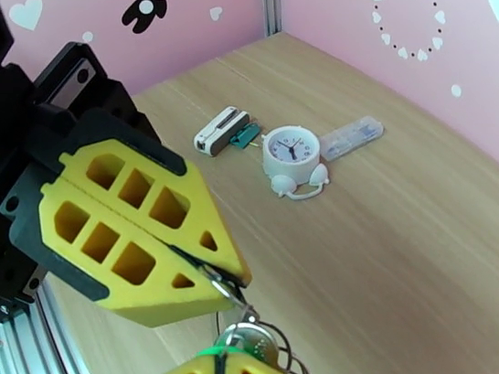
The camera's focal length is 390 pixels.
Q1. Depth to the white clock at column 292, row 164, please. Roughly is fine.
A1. 21 inches

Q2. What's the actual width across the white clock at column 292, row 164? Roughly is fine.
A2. 3 inches

